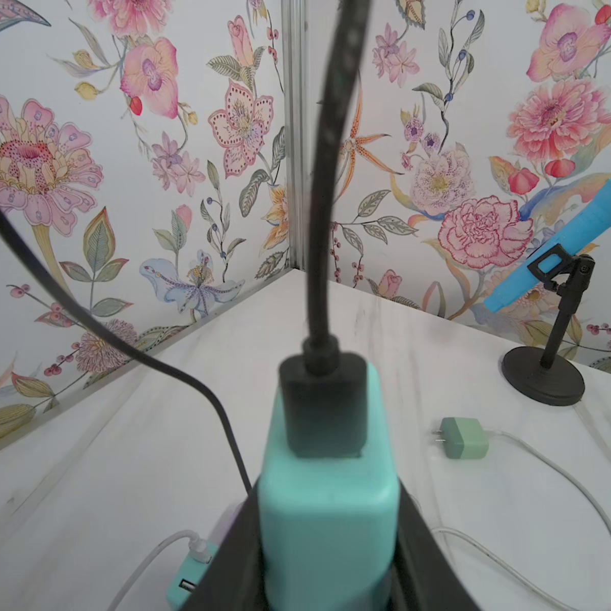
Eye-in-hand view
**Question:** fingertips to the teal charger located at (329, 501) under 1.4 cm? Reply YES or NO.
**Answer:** NO

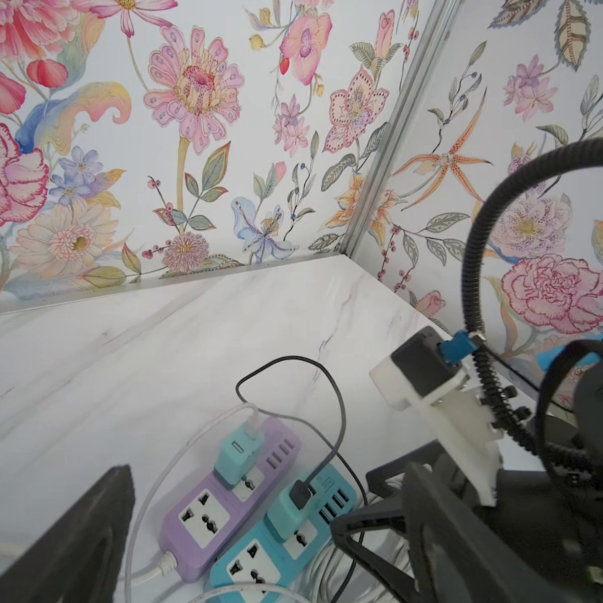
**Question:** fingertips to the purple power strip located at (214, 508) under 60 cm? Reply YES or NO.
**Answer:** YES

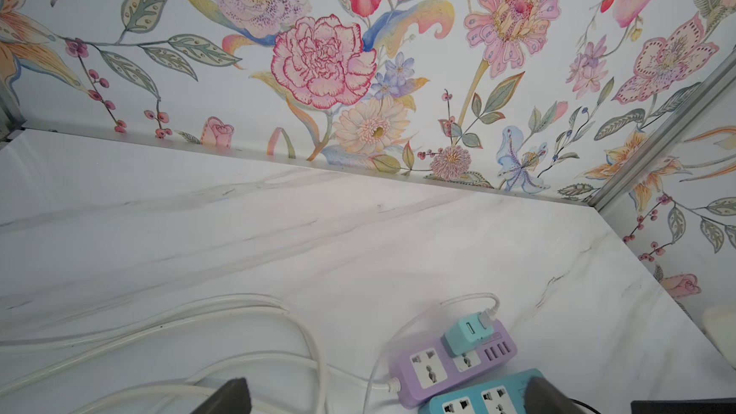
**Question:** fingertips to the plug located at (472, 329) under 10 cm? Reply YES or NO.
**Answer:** NO

